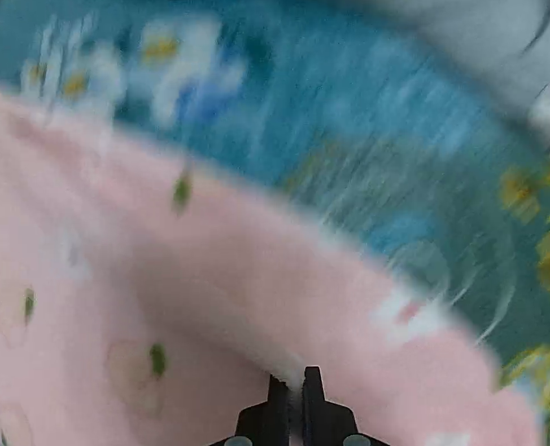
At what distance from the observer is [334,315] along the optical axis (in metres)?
0.146

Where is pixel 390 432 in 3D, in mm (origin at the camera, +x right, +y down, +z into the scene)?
(50, 89, 123)

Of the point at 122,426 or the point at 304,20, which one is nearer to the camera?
the point at 122,426

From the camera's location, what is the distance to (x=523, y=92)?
154 mm

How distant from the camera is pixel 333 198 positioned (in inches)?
6.46

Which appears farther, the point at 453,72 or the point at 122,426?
the point at 453,72

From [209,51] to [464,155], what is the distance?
0.502ft

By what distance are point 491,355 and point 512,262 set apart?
5.1 cm

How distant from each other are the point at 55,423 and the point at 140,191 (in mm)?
127

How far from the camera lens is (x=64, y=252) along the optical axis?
0.520ft

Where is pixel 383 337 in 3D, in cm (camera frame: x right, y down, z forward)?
(4.9, 5.0, 14.3)

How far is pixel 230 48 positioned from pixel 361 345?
0.175m

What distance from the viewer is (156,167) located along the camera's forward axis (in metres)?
0.173

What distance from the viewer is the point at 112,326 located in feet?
0.472

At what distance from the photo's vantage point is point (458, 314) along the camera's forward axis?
150 millimetres

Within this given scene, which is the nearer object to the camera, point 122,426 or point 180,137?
point 122,426

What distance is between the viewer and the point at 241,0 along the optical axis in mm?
191

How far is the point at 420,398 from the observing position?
131mm

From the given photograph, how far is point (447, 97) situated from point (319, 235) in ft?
0.351

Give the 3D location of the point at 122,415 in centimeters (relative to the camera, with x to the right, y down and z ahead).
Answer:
(-7.1, 8.3, 12.7)

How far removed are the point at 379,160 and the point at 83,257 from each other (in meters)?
0.155
